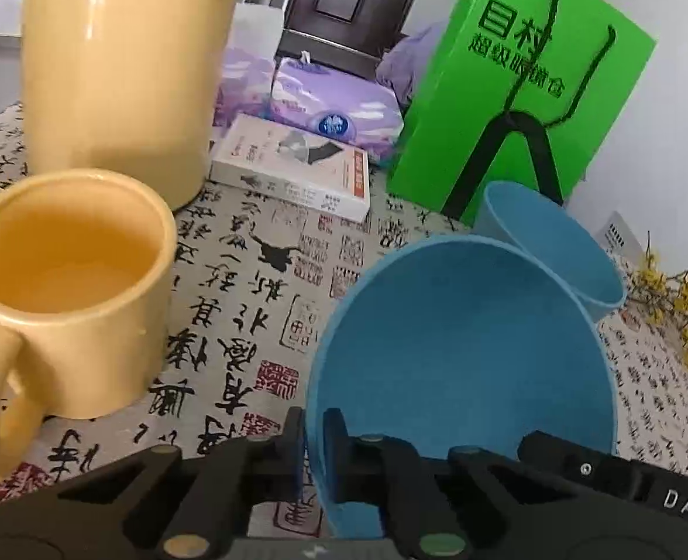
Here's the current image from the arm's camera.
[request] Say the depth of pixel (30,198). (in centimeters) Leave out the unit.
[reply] 16.3
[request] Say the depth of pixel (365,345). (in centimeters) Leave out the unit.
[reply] 18.1
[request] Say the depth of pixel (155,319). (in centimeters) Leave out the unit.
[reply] 16.7
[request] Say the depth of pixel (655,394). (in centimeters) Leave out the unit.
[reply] 36.1
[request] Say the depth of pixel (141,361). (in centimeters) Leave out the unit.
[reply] 17.2
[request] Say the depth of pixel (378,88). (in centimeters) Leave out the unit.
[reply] 44.2
